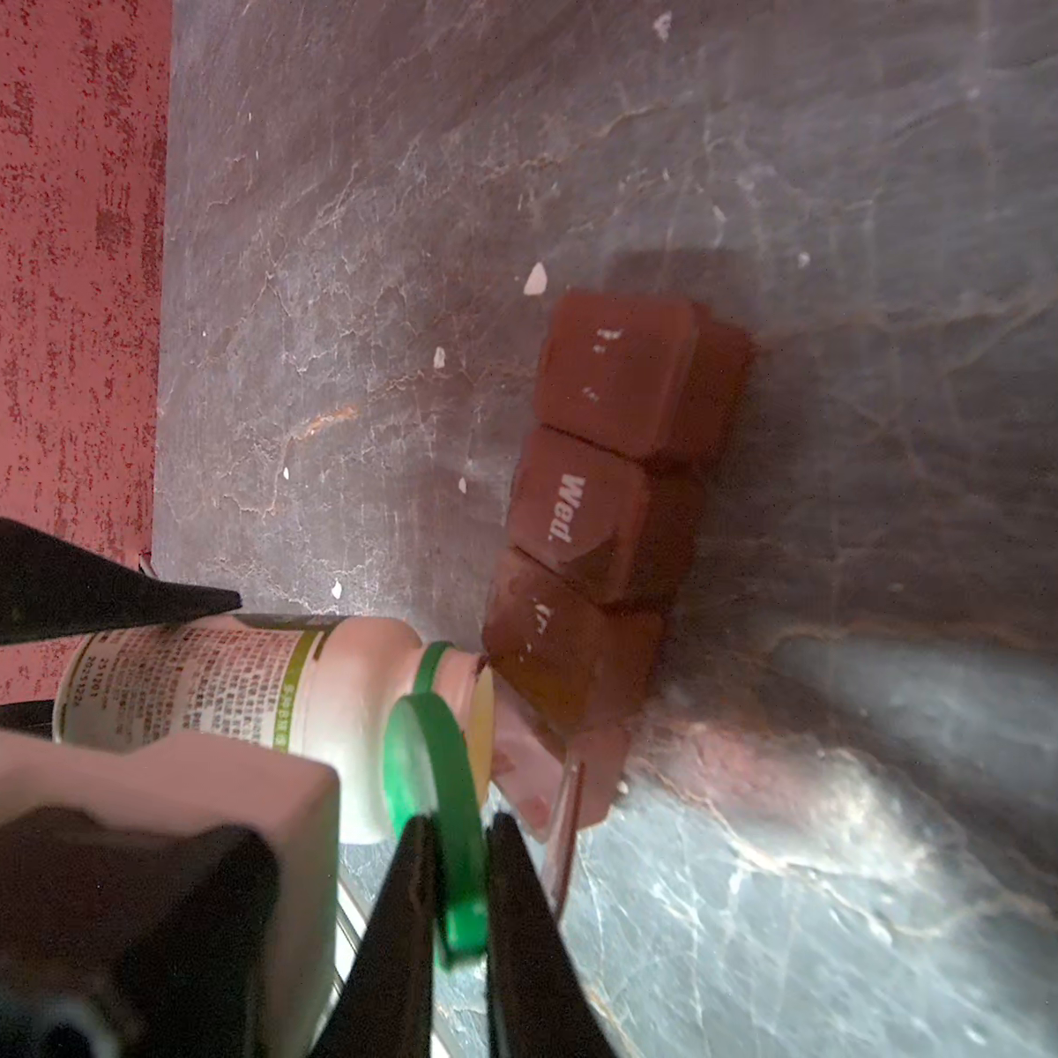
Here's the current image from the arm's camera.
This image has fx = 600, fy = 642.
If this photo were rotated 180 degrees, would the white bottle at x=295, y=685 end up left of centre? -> no
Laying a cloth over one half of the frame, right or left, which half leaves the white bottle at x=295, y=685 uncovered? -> right
